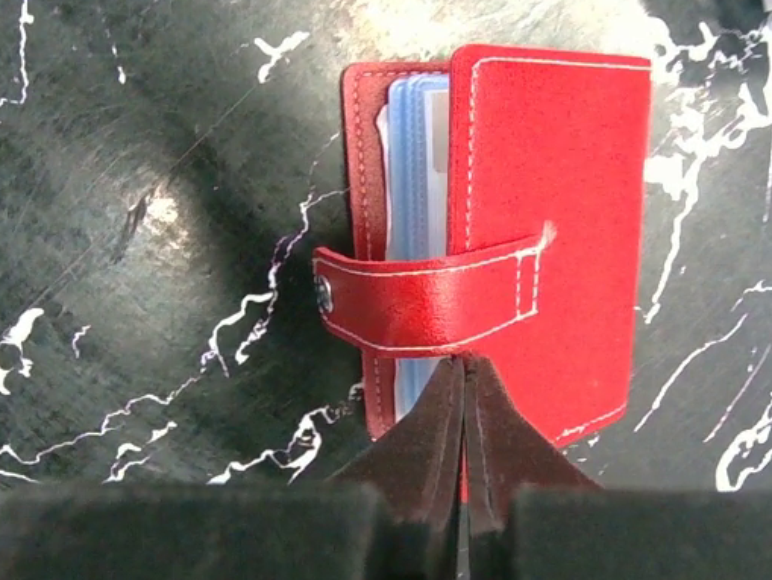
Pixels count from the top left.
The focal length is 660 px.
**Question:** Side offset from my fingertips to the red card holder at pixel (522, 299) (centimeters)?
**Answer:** right 1.4 cm

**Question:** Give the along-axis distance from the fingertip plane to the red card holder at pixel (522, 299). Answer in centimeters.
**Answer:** 1.7 cm

